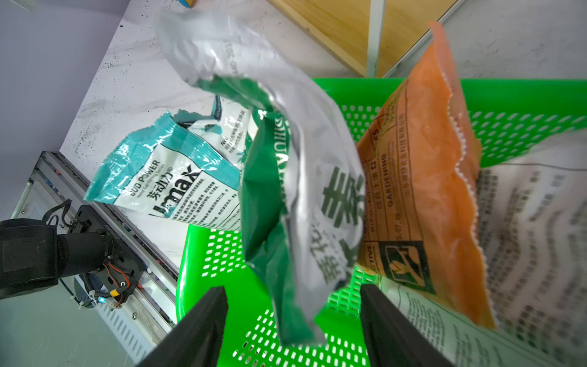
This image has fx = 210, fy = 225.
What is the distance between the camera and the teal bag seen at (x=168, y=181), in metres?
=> 0.153 metres
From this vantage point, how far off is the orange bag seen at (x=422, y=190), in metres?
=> 0.102 metres
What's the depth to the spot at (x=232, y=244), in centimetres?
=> 24.6 centimetres
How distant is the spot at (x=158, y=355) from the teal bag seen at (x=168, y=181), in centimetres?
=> 11.6 centimetres
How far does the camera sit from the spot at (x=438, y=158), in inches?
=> 4.0 inches
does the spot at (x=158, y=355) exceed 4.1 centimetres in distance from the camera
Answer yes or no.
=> yes
